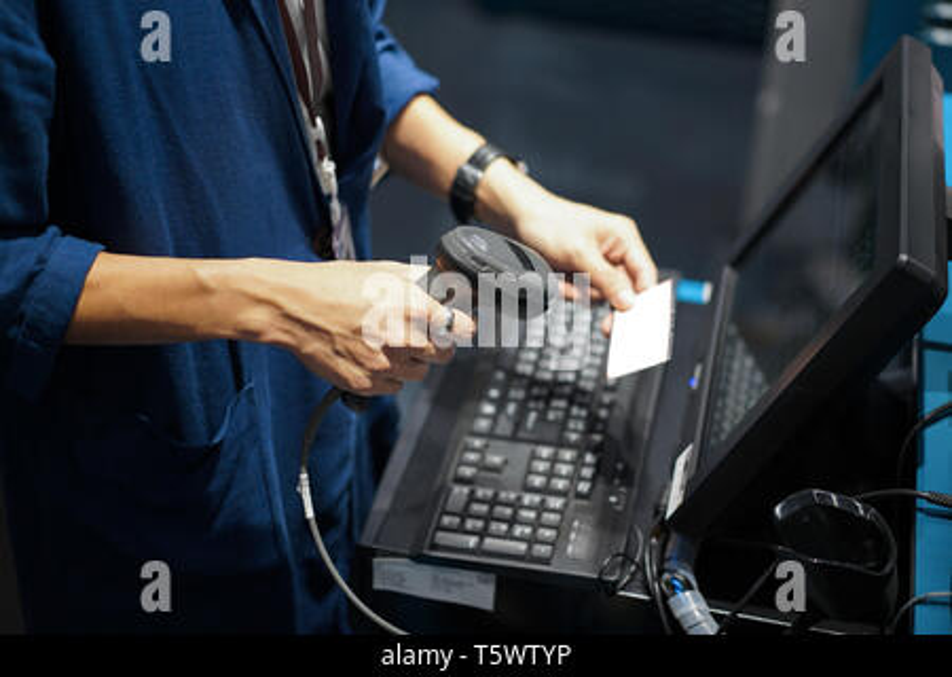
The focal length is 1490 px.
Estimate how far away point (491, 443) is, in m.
1.087
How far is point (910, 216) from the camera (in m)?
0.890
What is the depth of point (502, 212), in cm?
117.4
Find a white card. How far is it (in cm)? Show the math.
Position in the image: (644, 333)
Edge pixels: (616, 377), (671, 282)
Size in the image = √((671 - 616)² + (377 - 282)²) = 110 px
Physical size ≈ 7.6 cm
Distance from the camera = focal length × physical size / size in the image = 1490 × 7.6 / 110 = 102.9 cm
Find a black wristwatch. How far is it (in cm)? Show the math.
Position in the image: (474, 178)
Edge pixels: (453, 214), (498, 149)
Size in the image = √((498 - 453)² + (214 - 149)²) = 79 px
Physical size ≈ 6.3 cm
Distance from the camera = focal length × physical size / size in the image = 1490 × 6.3 / 79 = 118.8 cm
